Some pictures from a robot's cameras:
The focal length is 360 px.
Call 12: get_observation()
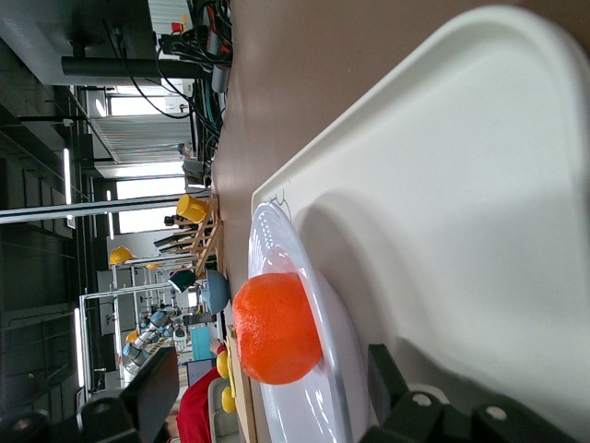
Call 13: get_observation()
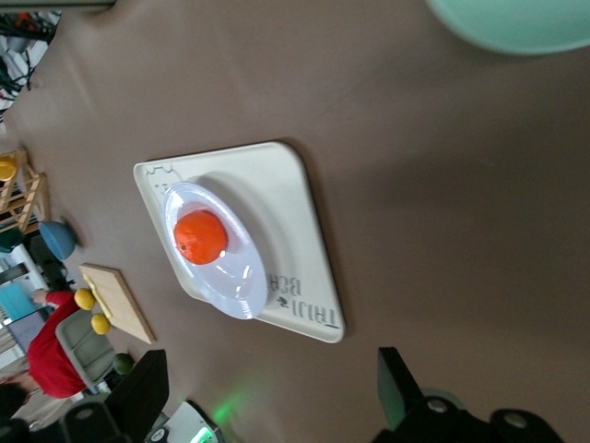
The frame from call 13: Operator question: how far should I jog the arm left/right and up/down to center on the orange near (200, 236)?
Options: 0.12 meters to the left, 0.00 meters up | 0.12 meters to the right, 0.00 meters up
0.12 meters to the left, 0.00 meters up
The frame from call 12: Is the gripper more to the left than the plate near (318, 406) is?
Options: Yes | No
Yes
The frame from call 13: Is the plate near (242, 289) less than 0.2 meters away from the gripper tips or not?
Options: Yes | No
No
